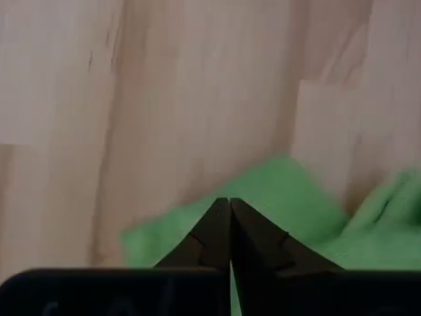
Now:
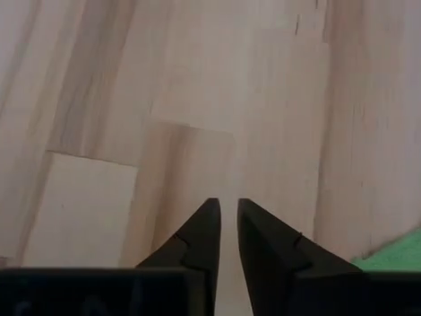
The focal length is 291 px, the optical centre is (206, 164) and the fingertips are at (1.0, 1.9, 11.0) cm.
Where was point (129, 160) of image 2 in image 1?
out of view
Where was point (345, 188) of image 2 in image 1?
[119, 186]
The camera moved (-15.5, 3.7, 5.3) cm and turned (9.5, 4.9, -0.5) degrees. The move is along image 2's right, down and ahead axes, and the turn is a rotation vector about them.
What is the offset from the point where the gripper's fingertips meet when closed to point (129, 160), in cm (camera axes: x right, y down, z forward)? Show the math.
Same point in image 1: out of view, so can't triangulate
Estimated depth ≈ 14.1 cm
Right of the camera = (x - centre x) × depth / focal length = (129 - 206) × 14.1 / 291 = -3.7 cm
Down from the camera = (y - centre y) × depth / focal length = (160 - 164) × 14.1 / 291 = -0.2 cm
From the fingertips = (right, down, depth) - fingertips = (-3.7, -0.2, 14.1) - (1.0, 1.9, 11.0) = (-4.7, -2.1, 3.1) cm
If I closed now, would that point be between the fingertips? no
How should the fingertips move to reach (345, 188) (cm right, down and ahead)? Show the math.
Same point in image 1: (119, 186)
Lens distortion: small
Without the rotation = (119, 186) rotated by (-9.5, -4.9, 0.5) degrees = (88, 236)
Shift in x = 88 - 345 = -257 px
Pixels from centre = 88 - 206 = -118 px
Depth = (focal length × move right - pixels from centre × move ahead) / shift = (291 × (-15.5) - (-118) × 5.3) / (-257) = (-4510.5 - (-625.4)) / (-257) = -3885.1 / (-257) = 15.1 cm
Right of the camera = (x - centre x) × depth / focal length = (345 - 206) × 15.1 / 291 = 7.2 cm
Down from the camera = (y - centre y) × depth / focal length = (188 - 164) × 15.1 / 291 = 1.2 cm
From the fingertips = (right, down, depth) - fingertips = (7.2, 1.2, 15.1) - (1.0, 1.9, 11.0) = (6.2, -0.7, 4.1) cm
If I closed now, would that point be between the fingertips? no
